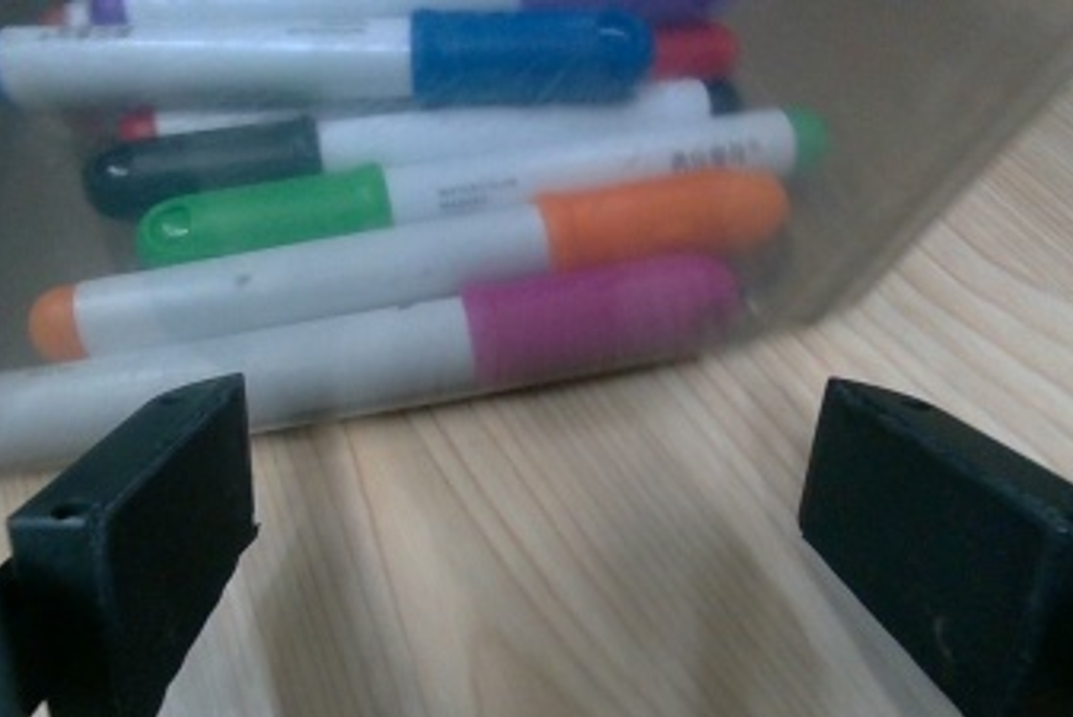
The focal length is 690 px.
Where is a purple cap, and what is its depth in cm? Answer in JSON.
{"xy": [635, 310], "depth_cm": 11.8}
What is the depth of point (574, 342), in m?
0.12
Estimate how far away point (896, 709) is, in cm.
9.8
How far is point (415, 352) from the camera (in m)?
0.12
